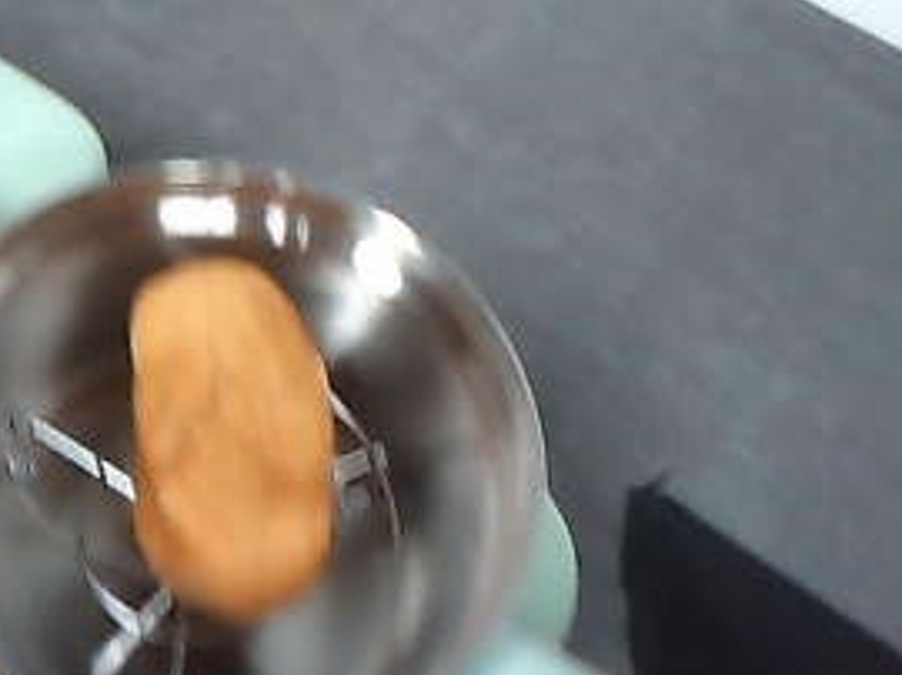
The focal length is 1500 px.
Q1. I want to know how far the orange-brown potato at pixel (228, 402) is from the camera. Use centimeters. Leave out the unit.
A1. 35.5

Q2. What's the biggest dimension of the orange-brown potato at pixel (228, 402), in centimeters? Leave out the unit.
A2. 8.9

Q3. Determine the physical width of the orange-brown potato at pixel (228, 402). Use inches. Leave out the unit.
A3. 1.8

